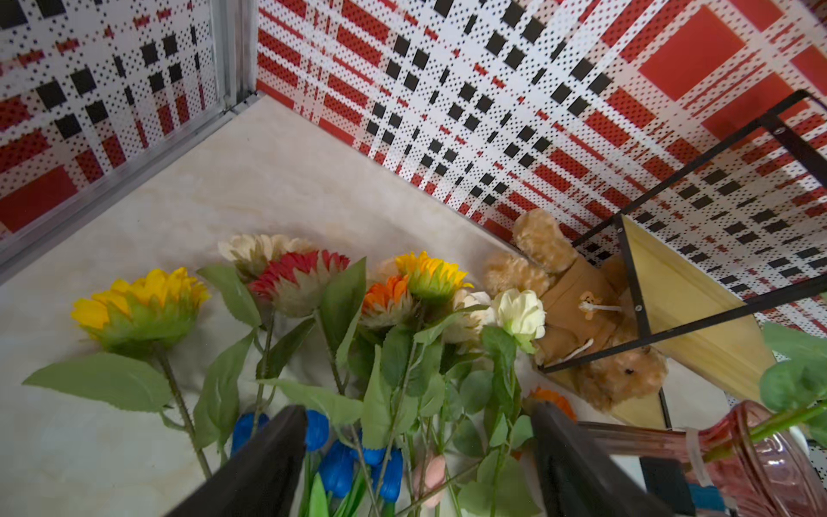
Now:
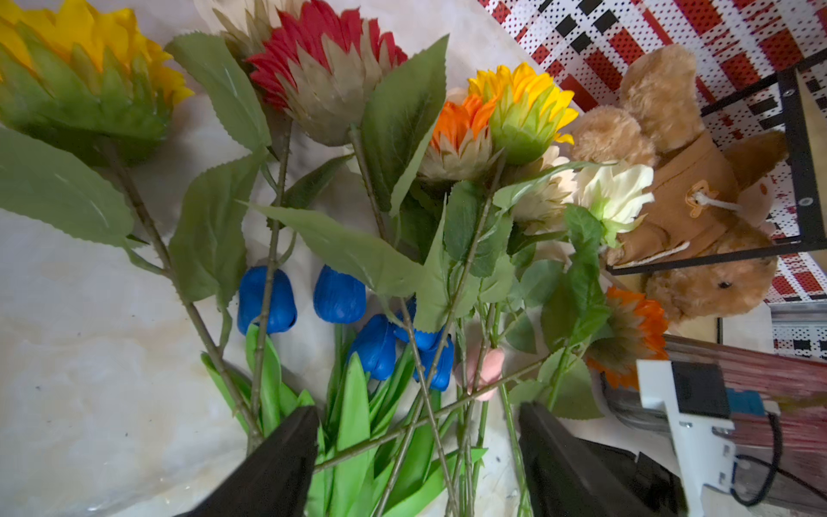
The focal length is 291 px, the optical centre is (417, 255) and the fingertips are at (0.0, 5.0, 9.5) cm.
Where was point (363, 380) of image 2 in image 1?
[325, 498]
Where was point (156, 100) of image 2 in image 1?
[190, 311]
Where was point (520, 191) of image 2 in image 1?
[433, 331]
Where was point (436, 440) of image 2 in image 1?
out of view
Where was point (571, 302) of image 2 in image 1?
[497, 407]
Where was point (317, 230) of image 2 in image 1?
[287, 387]
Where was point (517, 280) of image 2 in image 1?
[457, 392]
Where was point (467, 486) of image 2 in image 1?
out of view
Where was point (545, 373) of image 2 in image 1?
[484, 474]
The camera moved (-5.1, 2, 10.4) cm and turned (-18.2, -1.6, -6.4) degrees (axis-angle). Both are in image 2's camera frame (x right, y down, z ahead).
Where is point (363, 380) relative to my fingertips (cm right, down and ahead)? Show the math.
In image 1: (325, 498)
Lens distortion: small
Without the rotation = (325, 498) rotated by (18.2, 1.6, 6.4) degrees = (331, 361)
Disparity in x = 331 - 363 = -32 px
Pixels from centre = 331 - 417 = -86 px
Depth = (focal length * move right - pixels from centre * move ahead) / disparity = (291 * (-5.1) - (-86) * 10.4) / (-32) = (-1484.1 - (-894.4)) / (-32) = -589.7 / (-32) = 18.4 cm
Right of the camera ≈ -3.4 cm
Down from the camera ≈ 7.4 cm
Offset = (right, down, depth) - fingertips = (-3.4, 7.4, 18.4) - (0.0, 5.0, 9.5) = (-3.4, 2.4, 8.9) cm
Between the fingers? no
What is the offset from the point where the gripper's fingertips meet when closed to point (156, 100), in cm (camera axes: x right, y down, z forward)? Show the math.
In image 1: (190, 311)
Lens distortion: small, but non-square pixels can throw off triangulation
Depth ≈ 16.1 cm
Right of the camera ≈ -14.5 cm
Down from the camera ≈ -8.0 cm
Offset = (right, down, depth) - fingertips = (-14.5, -8.0, 16.1) - (0.0, 5.0, 9.5) = (-14.5, -13.0, 6.6) cm
Between the fingers? no
